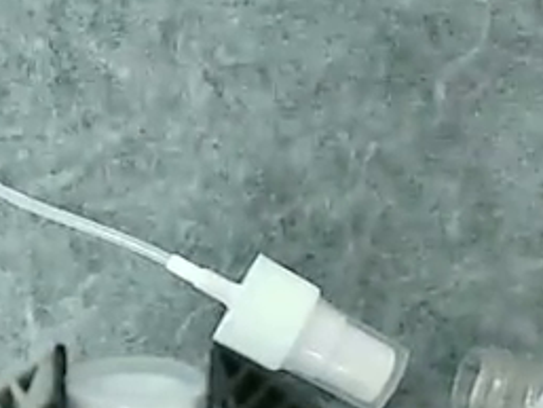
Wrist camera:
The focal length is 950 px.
What's the range from the camera to the spot at pixel (206,390) in cm? Answer in JSON.
Answer: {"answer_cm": 13.0}
how about the spot at pixel (170,309), is it farther than 10 cm from the camera
Answer in JSON.
Answer: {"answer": true}
What distance is the spot at pixel (501,282) from the camera at in cm? Answer in JSON.
Answer: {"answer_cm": 23.0}
More than 10 cm between the camera and the spot at pixel (15,309)? Answer in JSON.
Answer: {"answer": true}
How far is the spot at pixel (368,381) from me, looking through this camera in cm? Answer in JSON.
Answer: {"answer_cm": 21.6}
Could you tell me how far apart the spot at pixel (206,390) and the spot at pixel (360,362) really are in cm? Answer in JSON.
Answer: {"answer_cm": 9.1}
how far away is the spot at pixel (501,282) from the spot at pixel (368,381)
Report lengths in cm. Answer in JSON.
Answer: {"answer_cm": 4.2}
Estimate how far from the lens the spot at pixel (360,362) is. Report lengths in cm. Answer in JSON.
Answer: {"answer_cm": 21.5}
